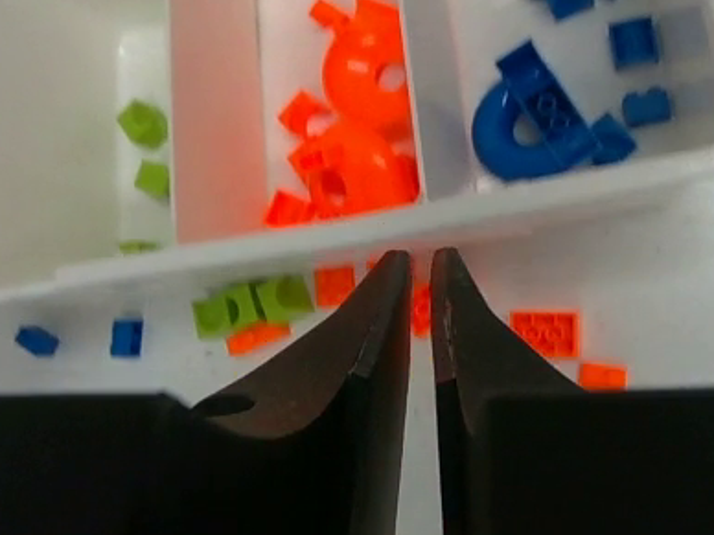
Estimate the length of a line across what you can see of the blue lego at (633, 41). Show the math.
Actual size ~ 1.7 cm
Edges: (629, 18), (638, 63)
Size in pixels = sqrt((638 - 629)**2 + (63 - 18)**2) = 46 px
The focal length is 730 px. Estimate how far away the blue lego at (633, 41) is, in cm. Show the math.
Distance from the camera = focal length * actual size / size in pixels = 730 * 1.7 / 46 = 27.0 cm
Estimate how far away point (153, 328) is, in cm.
31.0
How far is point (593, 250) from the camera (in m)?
0.262
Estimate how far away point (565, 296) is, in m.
0.261
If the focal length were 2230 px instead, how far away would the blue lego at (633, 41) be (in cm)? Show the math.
Distance from the camera = focal length * actual size / size in pixels = 2230 * 1.7 / 46 = 82.4 cm
